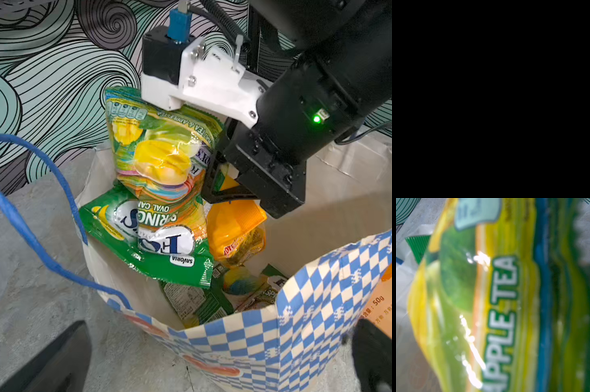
Q: Is the target, the green-yellow packet at (158, 149), left or right of where the fingers are?
A: My answer: left.
Q: What forward distance along the gripper's pointing direction separates the fingertips from the green-yellow packet at (158, 149)?
A: Approx. 0.130 meters.
Q: In the gripper's camera frame: up or down to point at the green-yellow packet at (158, 149)?
A: Go up.
